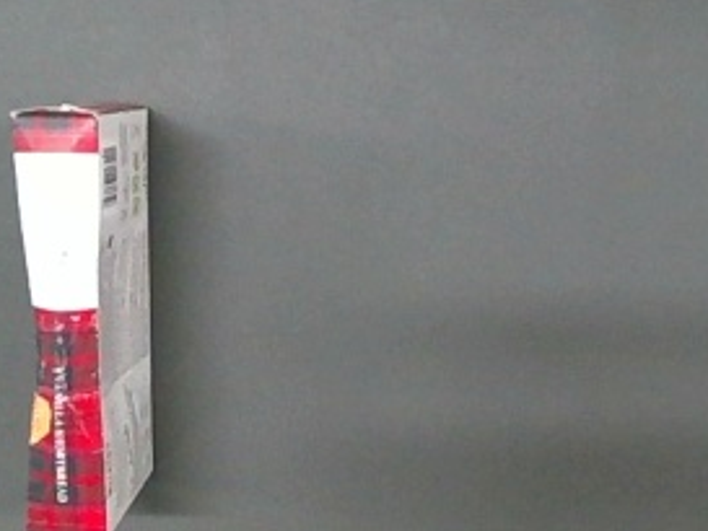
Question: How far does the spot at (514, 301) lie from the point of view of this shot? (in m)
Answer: roughly 0.536 meters

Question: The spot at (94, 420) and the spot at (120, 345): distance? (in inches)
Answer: roughly 1.6 inches

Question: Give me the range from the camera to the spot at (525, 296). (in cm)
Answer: roughly 53.5 centimeters

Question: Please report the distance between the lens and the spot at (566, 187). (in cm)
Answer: roughly 52.4 centimeters

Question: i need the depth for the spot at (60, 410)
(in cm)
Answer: roughly 45.9 centimeters

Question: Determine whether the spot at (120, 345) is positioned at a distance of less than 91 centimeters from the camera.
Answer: yes

